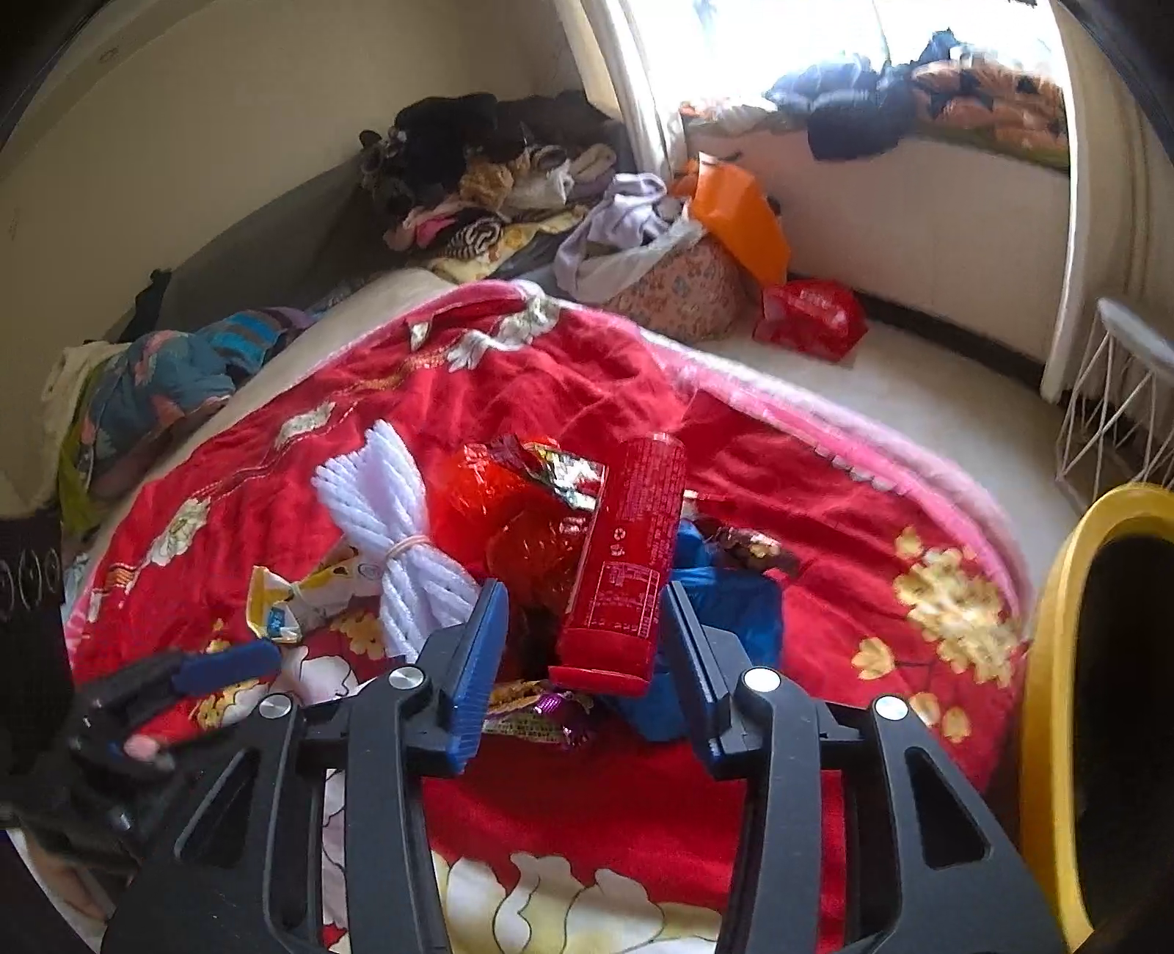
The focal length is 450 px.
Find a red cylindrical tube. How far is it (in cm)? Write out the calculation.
Pixel: (627, 558)
Opposite edges: (582, 551), (669, 574)
Apparent size = √((669 − 582)² + (574 − 551)²) = 90 px
Actual size ≈ 2.9 cm
Depth = focal length × actual size ÷ apparent size = 450 × 2.9 ÷ 90 = 14.5 cm
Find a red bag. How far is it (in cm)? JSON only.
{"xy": [808, 316], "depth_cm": 113.9}
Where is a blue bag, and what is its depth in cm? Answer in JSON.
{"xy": [734, 608], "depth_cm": 14.2}
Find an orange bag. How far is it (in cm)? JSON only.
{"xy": [742, 213], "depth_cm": 110.6}
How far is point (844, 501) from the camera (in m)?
0.197
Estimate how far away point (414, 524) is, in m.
0.206
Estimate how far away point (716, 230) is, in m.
1.129
